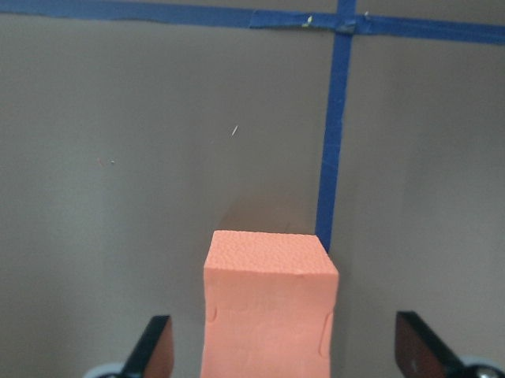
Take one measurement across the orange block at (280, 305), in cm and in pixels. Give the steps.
True size ~ 5.5 cm
Edge pixels: (205, 304), (333, 307)
Apparent size = sqrt((333 - 205)**2 + (307 - 304)**2) = 128 px
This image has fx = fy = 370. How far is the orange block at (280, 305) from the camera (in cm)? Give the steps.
Distance from the camera = focal length * true size / apparent size = 370 * 5.5 / 128 = 15.9 cm
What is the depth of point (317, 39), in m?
0.196
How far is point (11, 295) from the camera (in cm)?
21.5
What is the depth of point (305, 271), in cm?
15.7
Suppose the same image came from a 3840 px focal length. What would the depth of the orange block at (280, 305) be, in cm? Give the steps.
Distance from the camera = focal length * true size / apparent size = 3840 * 5.5 / 128 = 165.0 cm
